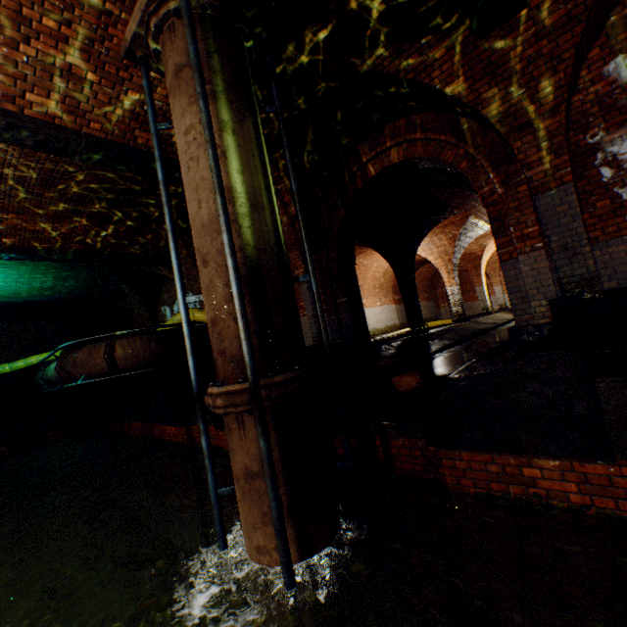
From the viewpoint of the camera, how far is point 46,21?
336 centimetres

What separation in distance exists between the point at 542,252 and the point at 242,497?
521cm

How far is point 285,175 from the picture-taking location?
6703mm

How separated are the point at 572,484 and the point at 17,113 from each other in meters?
7.61

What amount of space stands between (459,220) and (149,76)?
12.7 m

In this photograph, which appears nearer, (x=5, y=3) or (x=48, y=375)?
(x=5, y=3)

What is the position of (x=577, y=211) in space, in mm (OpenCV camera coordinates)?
(3648, -1415, 4332)

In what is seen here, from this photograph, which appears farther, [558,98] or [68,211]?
[68,211]

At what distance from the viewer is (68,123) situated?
173 inches

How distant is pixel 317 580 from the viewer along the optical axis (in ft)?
9.62

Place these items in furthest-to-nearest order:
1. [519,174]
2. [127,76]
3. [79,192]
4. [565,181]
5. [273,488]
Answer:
1. [79,192]
2. [519,174]
3. [565,181]
4. [127,76]
5. [273,488]

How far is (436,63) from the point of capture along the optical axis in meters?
4.52

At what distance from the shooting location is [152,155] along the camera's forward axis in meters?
5.27

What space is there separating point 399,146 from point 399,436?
5.36 m

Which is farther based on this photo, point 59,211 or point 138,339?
point 138,339

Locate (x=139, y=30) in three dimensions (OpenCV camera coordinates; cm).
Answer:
(-199, -323, 358)

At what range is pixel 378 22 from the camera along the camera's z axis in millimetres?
4012

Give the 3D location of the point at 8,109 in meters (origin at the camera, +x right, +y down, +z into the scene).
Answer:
(-3.87, -2.59, 3.98)

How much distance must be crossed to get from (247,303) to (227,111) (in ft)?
6.82

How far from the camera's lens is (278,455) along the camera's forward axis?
9.82 feet

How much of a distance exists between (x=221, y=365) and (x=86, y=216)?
677 cm

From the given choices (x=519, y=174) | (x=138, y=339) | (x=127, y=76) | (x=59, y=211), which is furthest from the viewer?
(x=138, y=339)

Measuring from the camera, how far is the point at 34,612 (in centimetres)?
900
